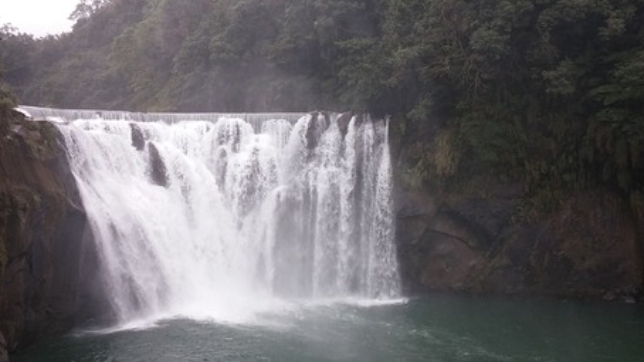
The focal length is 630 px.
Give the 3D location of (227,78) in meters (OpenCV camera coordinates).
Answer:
(-5.48, -5.91, 36.27)

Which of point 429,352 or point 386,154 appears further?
point 386,154

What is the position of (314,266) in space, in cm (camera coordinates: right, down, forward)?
(-32, 340, 2500)

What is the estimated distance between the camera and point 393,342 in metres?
18.1

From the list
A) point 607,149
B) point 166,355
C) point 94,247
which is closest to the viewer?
point 166,355

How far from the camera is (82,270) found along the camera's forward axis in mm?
19054

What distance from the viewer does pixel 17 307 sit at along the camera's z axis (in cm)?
1633

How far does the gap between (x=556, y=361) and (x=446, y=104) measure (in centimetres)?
1121

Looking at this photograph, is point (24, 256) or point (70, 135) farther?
point (70, 135)

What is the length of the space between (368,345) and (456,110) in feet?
35.6

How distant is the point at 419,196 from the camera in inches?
976

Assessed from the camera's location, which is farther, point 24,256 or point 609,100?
point 609,100

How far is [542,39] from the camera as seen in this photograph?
74.1 feet

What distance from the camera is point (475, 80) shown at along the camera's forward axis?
932 inches

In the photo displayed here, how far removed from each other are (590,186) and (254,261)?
12952mm

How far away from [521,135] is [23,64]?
40202mm

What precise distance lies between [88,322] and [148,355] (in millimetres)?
3997

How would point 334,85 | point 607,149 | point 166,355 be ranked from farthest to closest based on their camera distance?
point 334,85
point 607,149
point 166,355

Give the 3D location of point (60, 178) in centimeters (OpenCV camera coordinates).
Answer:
(-794, -9, 1864)

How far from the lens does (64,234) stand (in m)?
18.2

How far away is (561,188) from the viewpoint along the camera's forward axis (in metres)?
24.0

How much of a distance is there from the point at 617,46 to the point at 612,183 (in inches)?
194

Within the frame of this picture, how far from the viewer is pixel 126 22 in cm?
5137
